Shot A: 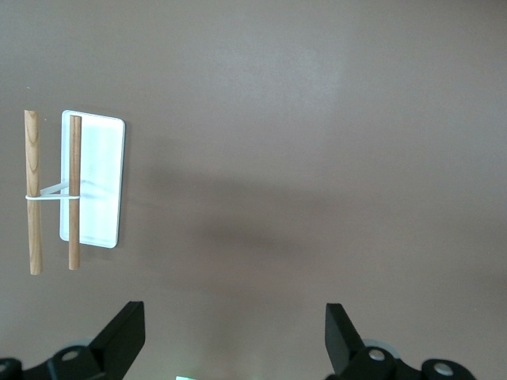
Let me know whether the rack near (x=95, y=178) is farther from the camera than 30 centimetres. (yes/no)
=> Yes.
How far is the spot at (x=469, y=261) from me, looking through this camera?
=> 55.9 centimetres.
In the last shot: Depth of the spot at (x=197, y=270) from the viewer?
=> 57.9 centimetres.
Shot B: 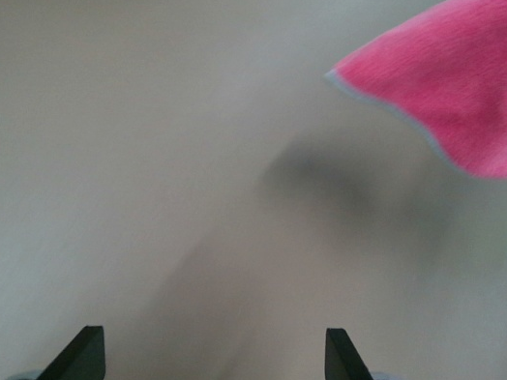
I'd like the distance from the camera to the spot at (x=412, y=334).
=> 39.7 centimetres.
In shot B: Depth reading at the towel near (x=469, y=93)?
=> 25.5 centimetres.
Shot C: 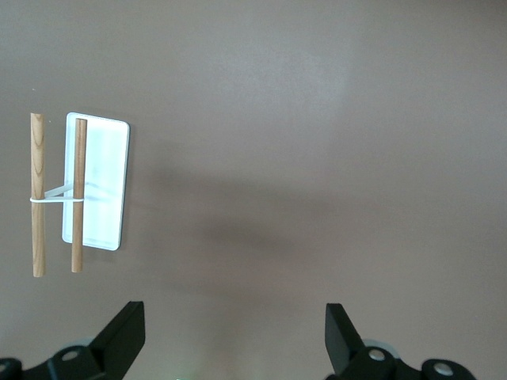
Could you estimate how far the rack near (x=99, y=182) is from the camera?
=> 54.3 centimetres.
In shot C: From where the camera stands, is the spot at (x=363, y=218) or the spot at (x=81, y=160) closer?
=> The spot at (x=81, y=160).
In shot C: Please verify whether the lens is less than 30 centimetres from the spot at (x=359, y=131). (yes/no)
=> No.
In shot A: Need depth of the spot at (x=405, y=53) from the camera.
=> 48.2 centimetres.
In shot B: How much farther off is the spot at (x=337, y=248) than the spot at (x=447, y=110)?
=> 12.5 centimetres.
